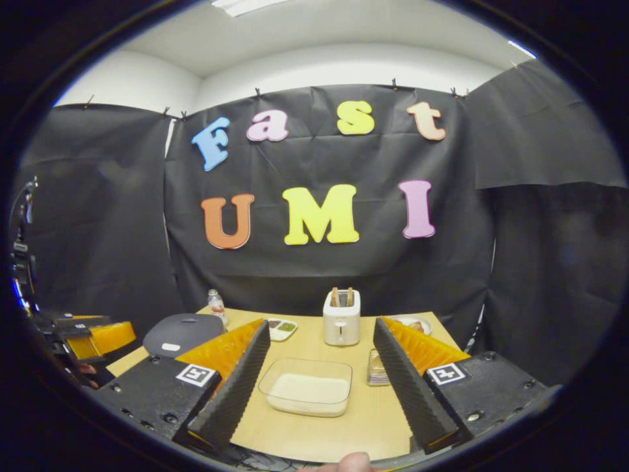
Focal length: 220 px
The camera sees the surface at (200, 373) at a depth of 2.4 in.
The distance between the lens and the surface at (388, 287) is 37.1 in.
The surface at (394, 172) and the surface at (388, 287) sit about 25.3 in from each other.
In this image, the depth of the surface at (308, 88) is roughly 38.7 in.
